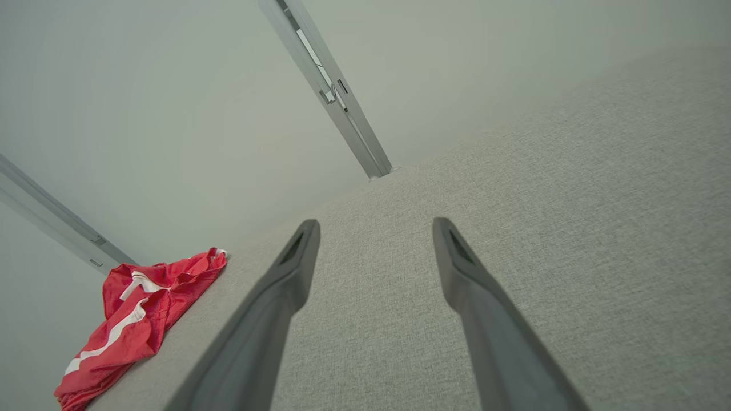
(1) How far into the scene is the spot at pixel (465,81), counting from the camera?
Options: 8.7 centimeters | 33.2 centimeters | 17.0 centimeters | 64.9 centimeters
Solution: 64.9 centimeters
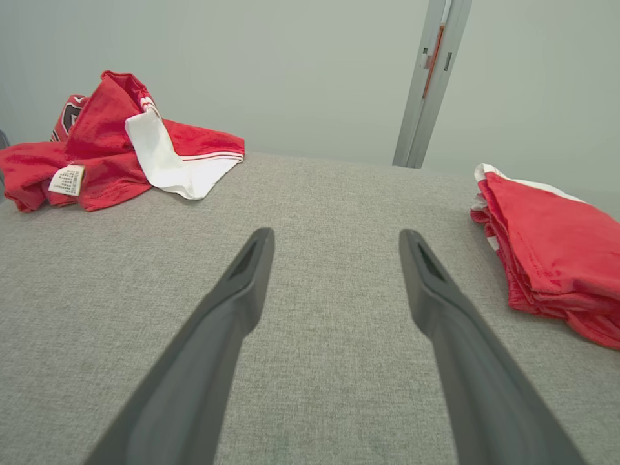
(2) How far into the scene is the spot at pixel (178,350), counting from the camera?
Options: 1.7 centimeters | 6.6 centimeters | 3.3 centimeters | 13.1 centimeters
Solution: 6.6 centimeters
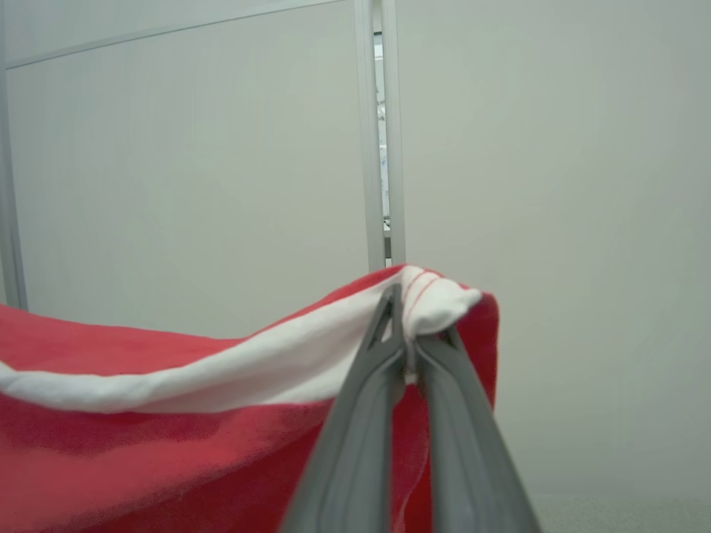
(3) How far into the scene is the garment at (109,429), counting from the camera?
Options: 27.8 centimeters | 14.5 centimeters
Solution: 14.5 centimeters
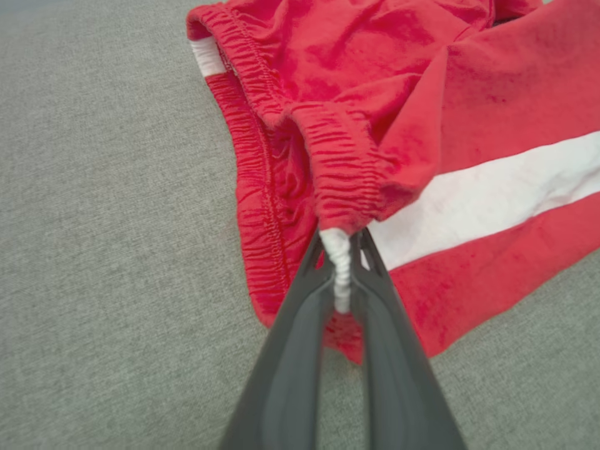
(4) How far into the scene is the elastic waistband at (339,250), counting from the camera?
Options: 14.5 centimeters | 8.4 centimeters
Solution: 8.4 centimeters
